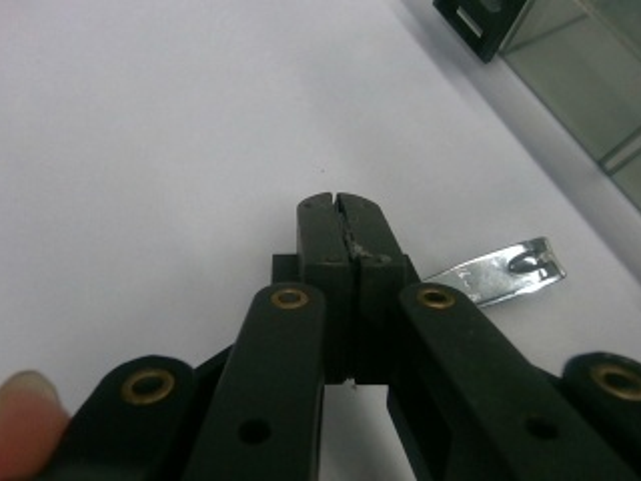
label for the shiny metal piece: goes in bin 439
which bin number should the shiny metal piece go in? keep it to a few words bin 439
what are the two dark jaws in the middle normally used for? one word gripping
Kindly provide the distance between the small metal nail clipper near <505, 271> and the point at <613, 131>. No need to be exact. Tell me briefly. I get 5cm.
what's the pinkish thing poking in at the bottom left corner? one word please finger
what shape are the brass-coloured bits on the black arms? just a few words round, like little rings
